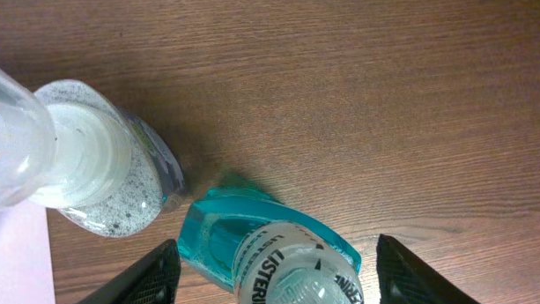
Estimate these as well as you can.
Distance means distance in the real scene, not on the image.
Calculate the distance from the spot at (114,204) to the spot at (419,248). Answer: 25.4 centimetres
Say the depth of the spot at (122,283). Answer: 6.6 centimetres
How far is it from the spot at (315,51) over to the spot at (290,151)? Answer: 9.3 centimetres
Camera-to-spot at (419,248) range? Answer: 26.1 centimetres
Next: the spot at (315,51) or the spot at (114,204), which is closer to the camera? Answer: the spot at (114,204)
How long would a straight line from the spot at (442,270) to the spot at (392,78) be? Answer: 18.2 centimetres
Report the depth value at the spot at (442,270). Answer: 26.3 centimetres
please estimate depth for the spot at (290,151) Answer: 24.8 centimetres
